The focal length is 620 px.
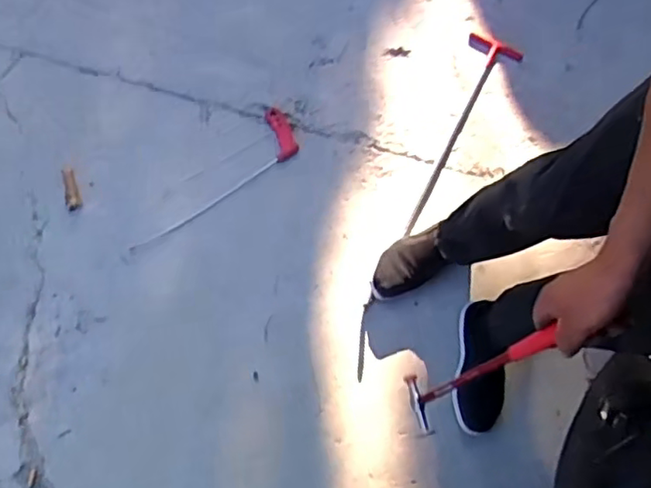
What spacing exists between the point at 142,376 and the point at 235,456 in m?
0.225

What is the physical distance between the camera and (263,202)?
1260 mm

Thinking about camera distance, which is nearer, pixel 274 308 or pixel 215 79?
pixel 274 308

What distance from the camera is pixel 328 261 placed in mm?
1243

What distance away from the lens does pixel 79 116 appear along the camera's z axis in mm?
1300

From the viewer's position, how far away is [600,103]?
1.420 metres

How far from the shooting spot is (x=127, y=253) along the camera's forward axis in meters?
1.211

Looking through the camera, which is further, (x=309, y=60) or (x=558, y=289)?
(x=309, y=60)

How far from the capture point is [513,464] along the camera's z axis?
1.151 meters

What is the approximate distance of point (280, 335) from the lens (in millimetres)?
1189

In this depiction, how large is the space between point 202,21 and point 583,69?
0.885 metres

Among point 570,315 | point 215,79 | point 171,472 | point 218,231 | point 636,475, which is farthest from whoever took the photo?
point 215,79

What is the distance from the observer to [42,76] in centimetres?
132.9

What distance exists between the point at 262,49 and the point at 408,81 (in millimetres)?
338

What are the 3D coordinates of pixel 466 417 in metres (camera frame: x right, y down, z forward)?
(0.261, 0.323, 1.144)

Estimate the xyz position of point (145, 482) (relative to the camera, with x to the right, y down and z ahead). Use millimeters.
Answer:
(-323, 428, 1106)

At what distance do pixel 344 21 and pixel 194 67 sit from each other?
361 mm

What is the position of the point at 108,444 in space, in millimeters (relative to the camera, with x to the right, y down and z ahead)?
(-391, 360, 1109)

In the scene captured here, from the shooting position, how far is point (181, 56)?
1369 millimetres

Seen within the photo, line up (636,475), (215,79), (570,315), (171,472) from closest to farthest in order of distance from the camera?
(570,315) → (636,475) → (171,472) → (215,79)

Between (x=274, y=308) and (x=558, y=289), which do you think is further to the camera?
(x=274, y=308)

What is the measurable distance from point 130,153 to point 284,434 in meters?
0.649

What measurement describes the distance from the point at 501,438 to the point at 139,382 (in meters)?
0.682
